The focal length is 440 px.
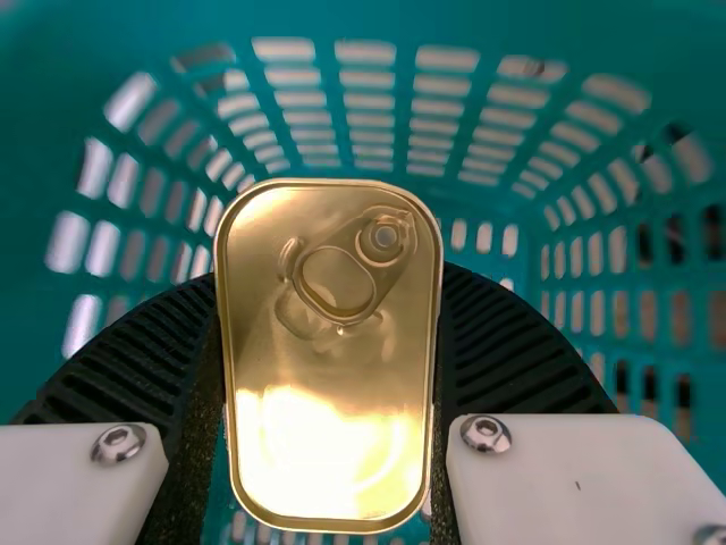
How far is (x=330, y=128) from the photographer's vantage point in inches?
9.70

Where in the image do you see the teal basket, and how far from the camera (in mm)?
(374,23), 167 mm

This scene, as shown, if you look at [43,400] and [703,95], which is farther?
[703,95]

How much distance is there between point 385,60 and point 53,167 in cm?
13.6

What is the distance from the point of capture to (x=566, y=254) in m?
0.262

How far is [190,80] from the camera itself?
196mm

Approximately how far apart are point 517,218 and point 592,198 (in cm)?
7.5

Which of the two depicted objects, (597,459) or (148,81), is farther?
(148,81)

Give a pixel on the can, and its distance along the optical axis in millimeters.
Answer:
(340,245), 104 millimeters

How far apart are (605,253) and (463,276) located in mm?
146

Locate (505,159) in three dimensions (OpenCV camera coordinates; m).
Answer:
(0.081, -0.060, 0.251)

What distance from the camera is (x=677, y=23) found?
13.9 cm

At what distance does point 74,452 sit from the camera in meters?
0.066

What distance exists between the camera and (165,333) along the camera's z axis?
3.93 inches

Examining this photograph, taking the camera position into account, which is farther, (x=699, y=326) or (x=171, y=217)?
(x=171, y=217)

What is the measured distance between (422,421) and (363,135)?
0.181m

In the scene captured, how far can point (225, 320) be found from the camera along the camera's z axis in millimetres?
108

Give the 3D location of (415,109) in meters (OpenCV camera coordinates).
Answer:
(0.026, -0.078, 0.221)

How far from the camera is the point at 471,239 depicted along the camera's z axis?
312mm
